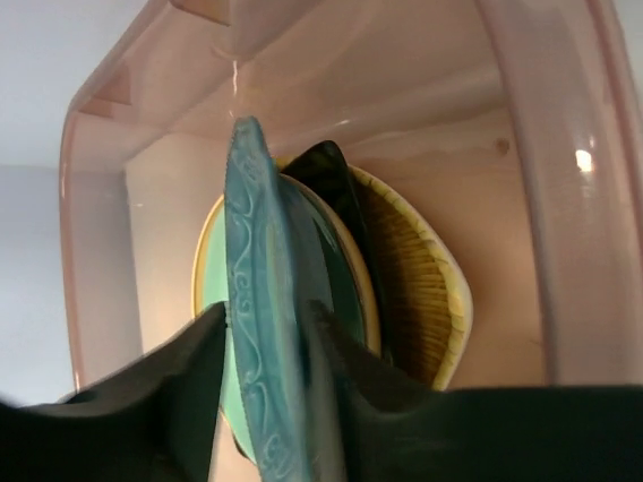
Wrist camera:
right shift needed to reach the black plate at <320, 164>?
Yep

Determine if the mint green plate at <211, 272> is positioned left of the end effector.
Yep

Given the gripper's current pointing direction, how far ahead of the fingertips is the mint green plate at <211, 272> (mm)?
130 mm

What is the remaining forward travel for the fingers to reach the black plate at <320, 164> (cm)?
12.0 cm

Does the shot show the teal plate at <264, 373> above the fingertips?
Nope

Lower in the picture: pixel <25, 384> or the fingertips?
Pixel <25, 384>

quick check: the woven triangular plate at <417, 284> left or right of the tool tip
Right

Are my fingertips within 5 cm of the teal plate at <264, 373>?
Yep

